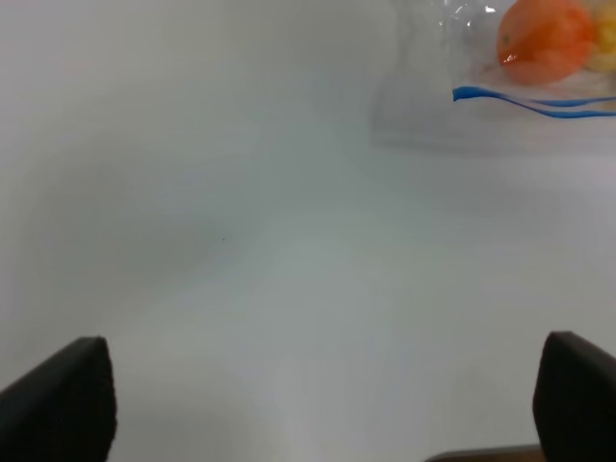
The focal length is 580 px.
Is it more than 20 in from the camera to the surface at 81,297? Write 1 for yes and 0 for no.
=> 0
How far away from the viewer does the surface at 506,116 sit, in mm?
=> 412 mm
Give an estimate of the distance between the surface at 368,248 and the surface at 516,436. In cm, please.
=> 13.5 cm
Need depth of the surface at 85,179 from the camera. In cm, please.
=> 38.0 cm
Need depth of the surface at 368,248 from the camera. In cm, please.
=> 37.1 cm
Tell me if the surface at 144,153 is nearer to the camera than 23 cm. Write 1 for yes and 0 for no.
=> 0
